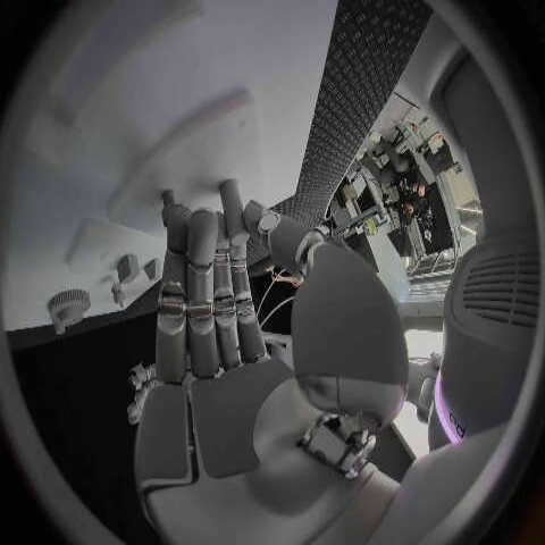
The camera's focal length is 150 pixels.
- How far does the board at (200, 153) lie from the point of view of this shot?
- Close to 0.080 m.
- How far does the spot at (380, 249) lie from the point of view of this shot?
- Close to 2.313 m.
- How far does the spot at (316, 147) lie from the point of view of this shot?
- Close to 0.145 m.
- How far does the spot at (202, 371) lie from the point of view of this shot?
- Close to 0.076 m.
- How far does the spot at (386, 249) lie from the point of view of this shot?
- Close to 2.250 m.
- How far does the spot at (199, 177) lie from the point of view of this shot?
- Close to 0.098 m.
